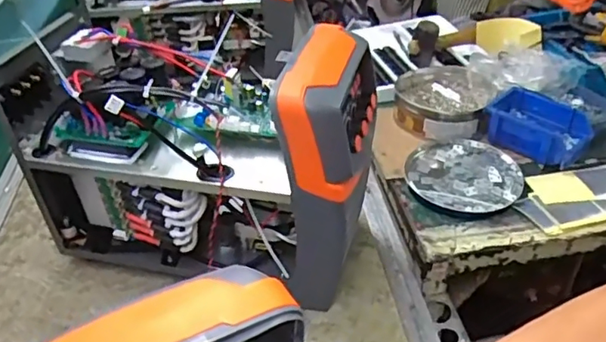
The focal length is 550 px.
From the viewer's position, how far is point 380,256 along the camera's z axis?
2.697ft

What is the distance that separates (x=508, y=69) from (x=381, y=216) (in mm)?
441

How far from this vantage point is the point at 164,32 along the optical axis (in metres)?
1.203

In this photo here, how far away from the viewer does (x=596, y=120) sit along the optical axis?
3.383 ft

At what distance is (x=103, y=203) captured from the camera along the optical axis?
2.554 ft

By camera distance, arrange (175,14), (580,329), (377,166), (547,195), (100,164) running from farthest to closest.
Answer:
1. (175,14)
2. (377,166)
3. (547,195)
4. (100,164)
5. (580,329)

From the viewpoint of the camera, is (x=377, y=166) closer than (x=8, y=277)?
No

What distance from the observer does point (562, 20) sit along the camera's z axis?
4.220ft

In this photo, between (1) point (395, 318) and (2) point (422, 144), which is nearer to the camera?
(1) point (395, 318)

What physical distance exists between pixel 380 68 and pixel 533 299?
0.598 m

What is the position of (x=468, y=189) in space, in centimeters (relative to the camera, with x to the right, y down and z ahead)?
(27.5, 3.1, 91.5)

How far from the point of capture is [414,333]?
72.7cm

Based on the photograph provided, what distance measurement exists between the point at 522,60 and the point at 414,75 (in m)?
0.213

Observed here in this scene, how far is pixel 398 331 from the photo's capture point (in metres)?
0.723

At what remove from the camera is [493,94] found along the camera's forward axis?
1.036 meters

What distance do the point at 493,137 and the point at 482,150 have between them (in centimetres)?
3.9

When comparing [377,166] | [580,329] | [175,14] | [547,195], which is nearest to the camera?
[580,329]

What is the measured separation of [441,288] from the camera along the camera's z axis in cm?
83.1

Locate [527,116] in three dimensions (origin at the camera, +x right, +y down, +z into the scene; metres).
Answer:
(0.411, -0.099, 1.015)

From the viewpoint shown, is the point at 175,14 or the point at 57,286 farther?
the point at 175,14

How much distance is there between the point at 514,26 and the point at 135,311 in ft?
3.863

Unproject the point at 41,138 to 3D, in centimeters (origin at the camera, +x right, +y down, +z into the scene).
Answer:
(-34.2, -4.3, 72.4)

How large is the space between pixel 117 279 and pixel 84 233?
85 mm
